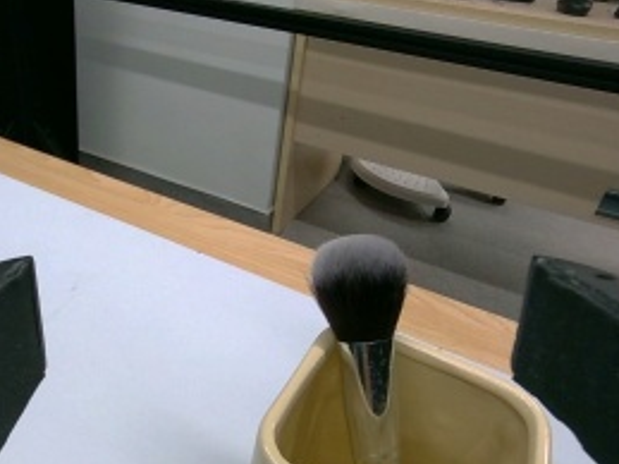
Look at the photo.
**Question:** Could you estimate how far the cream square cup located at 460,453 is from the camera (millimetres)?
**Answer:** Roughly 211 millimetres.

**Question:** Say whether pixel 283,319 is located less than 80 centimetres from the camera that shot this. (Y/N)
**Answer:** Y.

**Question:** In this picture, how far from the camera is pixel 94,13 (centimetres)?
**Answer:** Roughly 160.9 centimetres.

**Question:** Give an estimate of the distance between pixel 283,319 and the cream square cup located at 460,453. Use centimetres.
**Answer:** Roughly 18.2 centimetres.

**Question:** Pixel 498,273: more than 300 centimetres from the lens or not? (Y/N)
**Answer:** N.

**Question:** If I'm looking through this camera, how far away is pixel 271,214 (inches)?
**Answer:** Roughly 64.7 inches.

